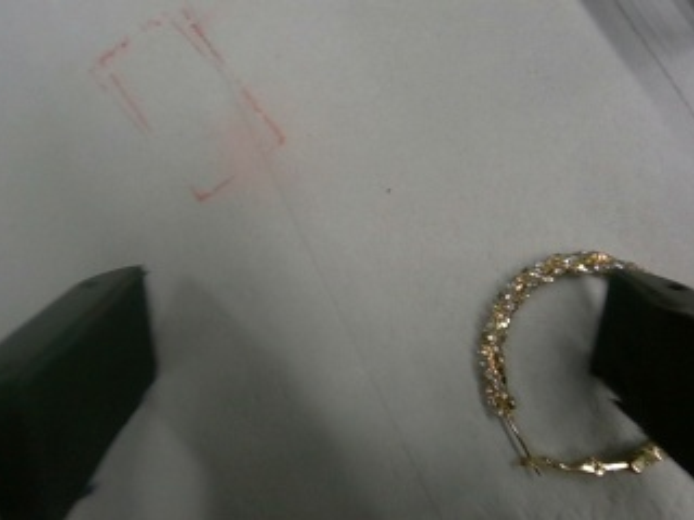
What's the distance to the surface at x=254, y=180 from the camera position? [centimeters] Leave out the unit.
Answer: 10.4
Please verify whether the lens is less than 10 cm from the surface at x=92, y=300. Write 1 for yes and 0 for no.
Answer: 1
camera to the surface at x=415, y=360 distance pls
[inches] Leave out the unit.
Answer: 3.8
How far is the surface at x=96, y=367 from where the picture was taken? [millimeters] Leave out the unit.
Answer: 67
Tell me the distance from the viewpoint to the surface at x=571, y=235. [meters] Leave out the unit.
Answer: 0.103
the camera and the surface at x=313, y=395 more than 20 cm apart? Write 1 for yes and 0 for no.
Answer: 0
